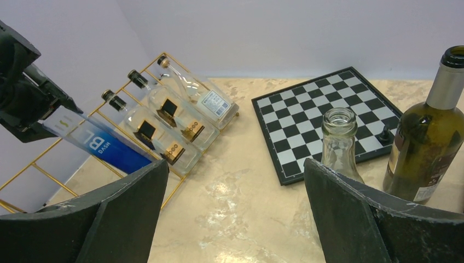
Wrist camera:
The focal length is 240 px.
Laterally, the racked wine bottle at 429,138 lies away from the gripper tips by 24.9 cm to the right.
From the lens, the racked wine bottle at 429,138 is about 30.0 cm away.
